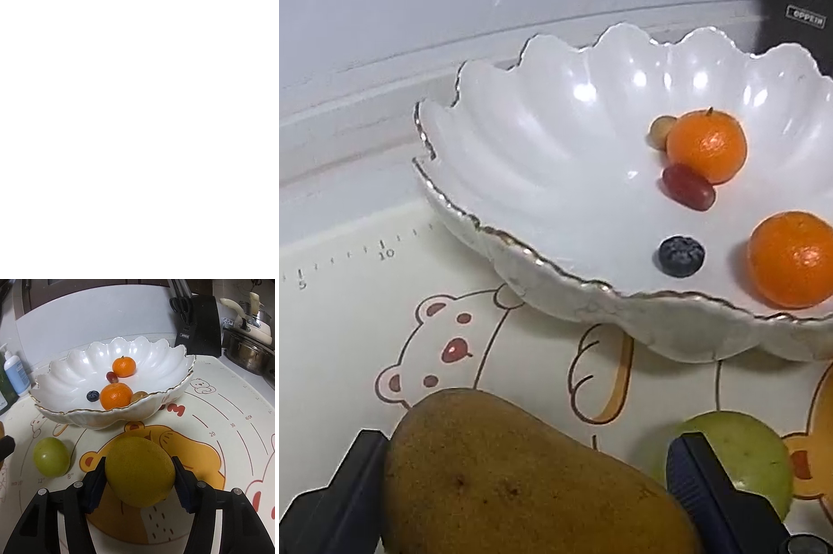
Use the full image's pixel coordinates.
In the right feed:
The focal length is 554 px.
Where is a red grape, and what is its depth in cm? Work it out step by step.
Position in the image: (685, 185)
Edge pixels: (662, 171), (711, 205)
Size in pixels = √((711 - 662)² + (205 - 171)²) = 60 px
True size ≈ 3.2 cm
Distance = focal length × true size / size in pixels = 554 × 3.2 / 60 = 29.5 cm
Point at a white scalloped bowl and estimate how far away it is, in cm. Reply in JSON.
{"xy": [536, 139], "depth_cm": 32.6}
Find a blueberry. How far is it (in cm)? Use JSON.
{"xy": [681, 255], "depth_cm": 24.4}
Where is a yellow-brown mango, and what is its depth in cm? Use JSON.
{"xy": [536, 543], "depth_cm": 8.4}
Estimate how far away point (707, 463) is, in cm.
9.9
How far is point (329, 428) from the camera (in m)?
0.213
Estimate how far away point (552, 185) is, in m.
0.312
